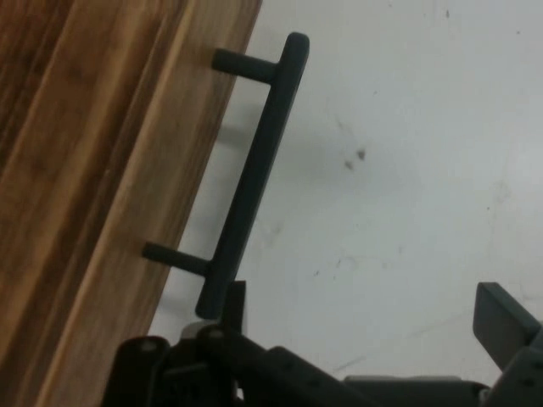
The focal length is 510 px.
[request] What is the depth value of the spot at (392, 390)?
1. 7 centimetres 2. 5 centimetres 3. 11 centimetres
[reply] 3
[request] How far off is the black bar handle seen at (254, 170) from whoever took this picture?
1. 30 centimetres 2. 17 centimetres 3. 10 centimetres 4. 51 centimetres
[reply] 1
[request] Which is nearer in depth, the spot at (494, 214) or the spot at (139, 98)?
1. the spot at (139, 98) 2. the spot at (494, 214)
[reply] 1
